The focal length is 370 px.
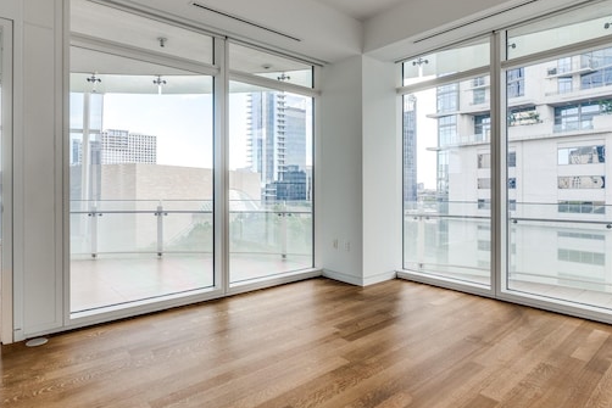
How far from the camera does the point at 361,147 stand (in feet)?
14.9

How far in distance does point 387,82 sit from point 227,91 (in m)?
2.14

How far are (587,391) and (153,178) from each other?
3.73 m

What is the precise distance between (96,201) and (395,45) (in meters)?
3.60

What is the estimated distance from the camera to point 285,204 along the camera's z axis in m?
4.89

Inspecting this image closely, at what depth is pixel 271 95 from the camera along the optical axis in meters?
4.58

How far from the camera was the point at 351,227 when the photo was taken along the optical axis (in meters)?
4.66

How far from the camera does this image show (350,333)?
3067 millimetres

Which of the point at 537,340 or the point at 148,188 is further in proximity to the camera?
the point at 148,188

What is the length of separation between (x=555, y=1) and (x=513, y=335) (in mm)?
2885

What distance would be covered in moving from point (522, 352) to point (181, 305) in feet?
9.58

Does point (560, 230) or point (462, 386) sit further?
point (560, 230)

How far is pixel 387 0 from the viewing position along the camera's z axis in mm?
4040

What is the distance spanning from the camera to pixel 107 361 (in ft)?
8.15

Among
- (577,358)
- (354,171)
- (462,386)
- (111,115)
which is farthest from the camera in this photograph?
(354,171)

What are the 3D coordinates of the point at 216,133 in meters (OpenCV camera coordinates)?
(-0.98, -0.77, 3.94)

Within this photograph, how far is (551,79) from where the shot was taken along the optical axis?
3.75 m

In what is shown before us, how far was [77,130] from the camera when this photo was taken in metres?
3.12

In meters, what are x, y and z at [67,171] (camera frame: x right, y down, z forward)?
(-1.95, -0.27, 2.92)

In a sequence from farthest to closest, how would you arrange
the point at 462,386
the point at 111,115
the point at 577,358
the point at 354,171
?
the point at 354,171
the point at 111,115
the point at 577,358
the point at 462,386

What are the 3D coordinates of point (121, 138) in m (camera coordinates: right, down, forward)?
(-1.76, -0.63, 3.41)

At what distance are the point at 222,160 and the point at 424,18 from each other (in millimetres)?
2607

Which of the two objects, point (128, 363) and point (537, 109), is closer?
point (128, 363)
